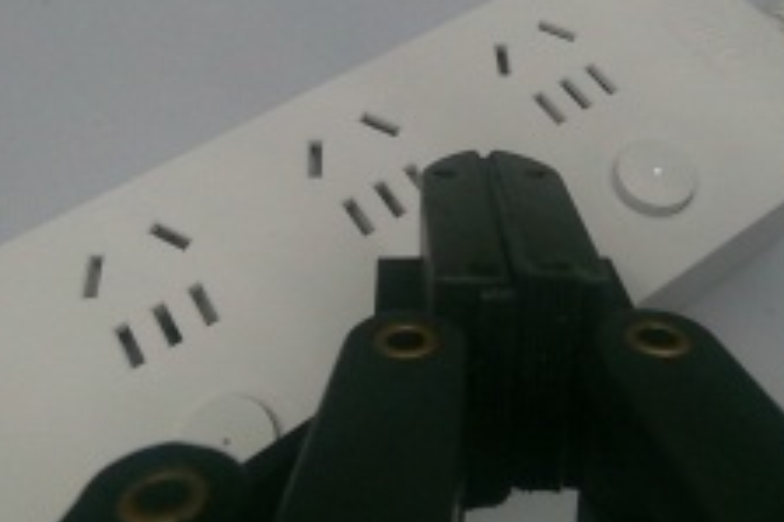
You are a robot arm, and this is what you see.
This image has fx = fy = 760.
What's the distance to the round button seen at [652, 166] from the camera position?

137 mm

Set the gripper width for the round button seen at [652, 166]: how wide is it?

14 mm

